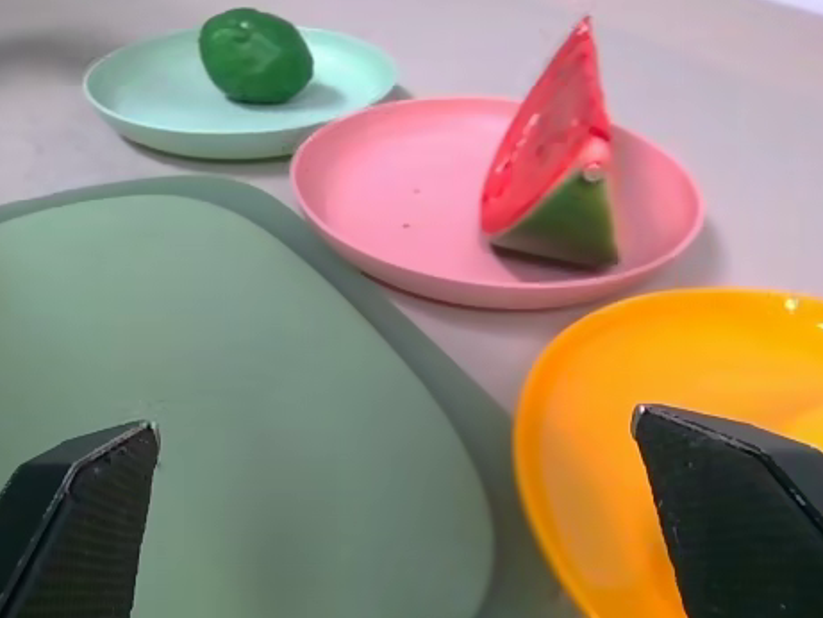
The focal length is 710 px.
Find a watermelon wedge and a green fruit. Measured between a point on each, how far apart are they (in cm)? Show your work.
Watermelon wedge: pixel (547, 208), depth ≈ 26.4 cm
Green fruit: pixel (254, 52), depth ≈ 42.0 cm
Difference in the image plane ≈ 18.5 cm
Depth difference = 42.0 - 26.4 = 15.6 cm
Straight-line distance = sqrt(difference in the image plane^2 + depth difference^2) = sqrt(18.5^2 + 15.6^2) = 24.2 cm
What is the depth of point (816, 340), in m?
0.260
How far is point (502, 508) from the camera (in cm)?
21.6
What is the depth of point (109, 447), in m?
0.086
